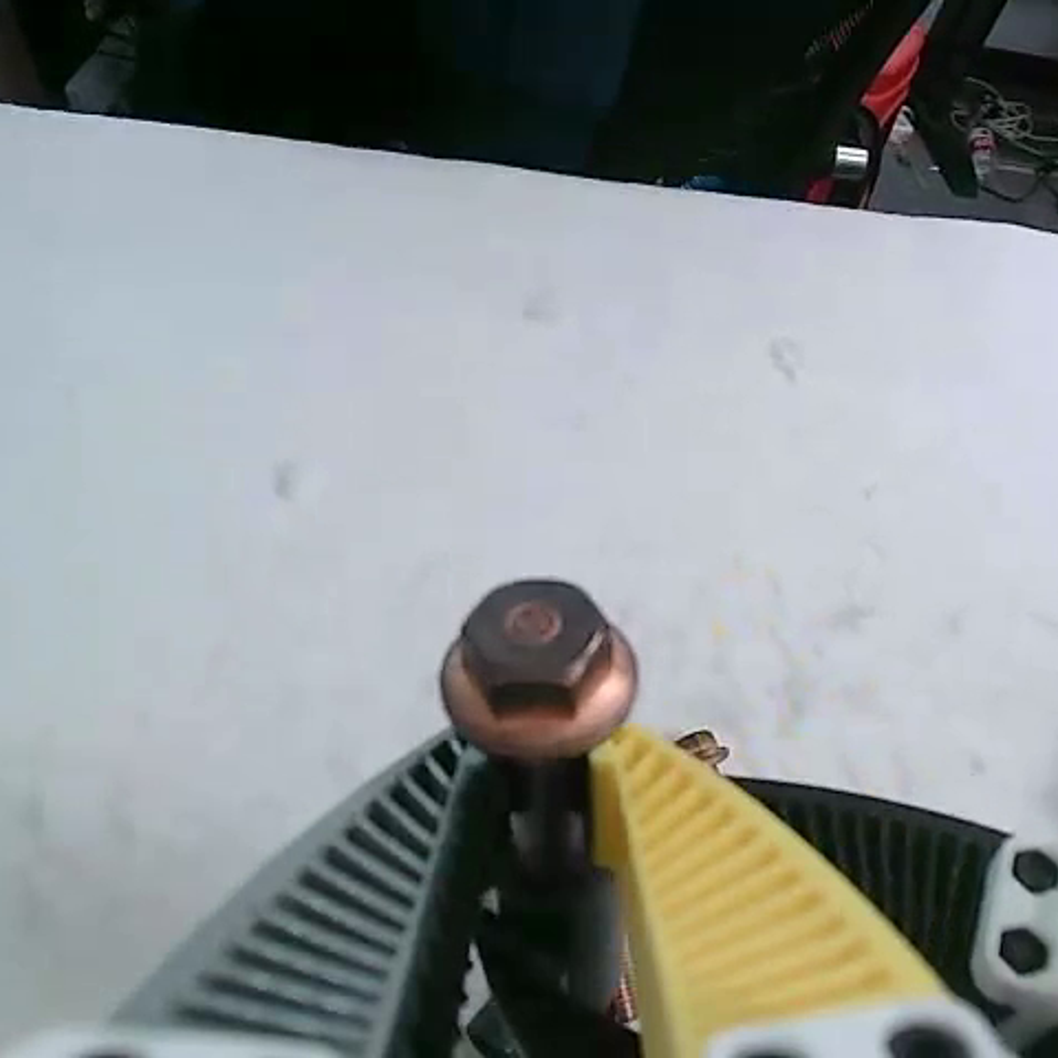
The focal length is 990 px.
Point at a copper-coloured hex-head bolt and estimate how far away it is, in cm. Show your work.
Location: (536, 673)
Edge pixels: (472, 740), (601, 610)
Size in pixels = √((601 - 472)² + (740 - 610)²) = 183 px
Real size ≈ 2.2 cm
Depth = focal length × real size / size in pixels = 990 × 2.2 / 183 = 11.9 cm
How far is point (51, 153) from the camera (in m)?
0.454
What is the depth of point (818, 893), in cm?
9.8
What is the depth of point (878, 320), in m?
0.483
